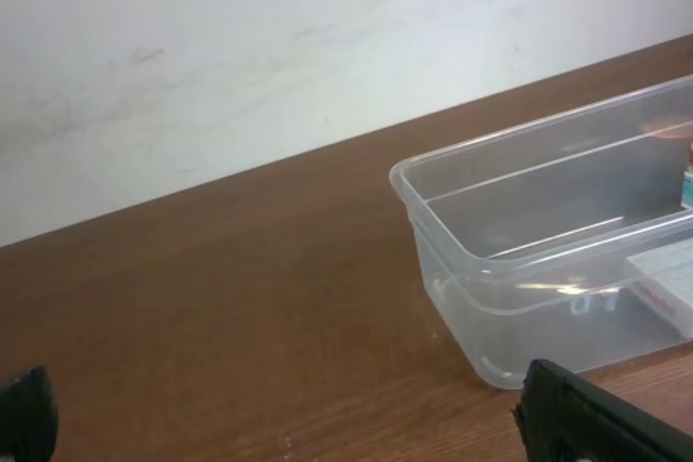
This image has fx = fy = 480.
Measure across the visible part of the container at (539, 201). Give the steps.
True span ≈ 15.9 cm
Opposite edges: (571, 112), (642, 354)
Span in the image = √((642 - 571)² + (354 - 112)²) = 252 px
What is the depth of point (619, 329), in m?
0.25
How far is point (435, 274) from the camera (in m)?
0.29
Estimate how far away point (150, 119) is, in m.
0.59
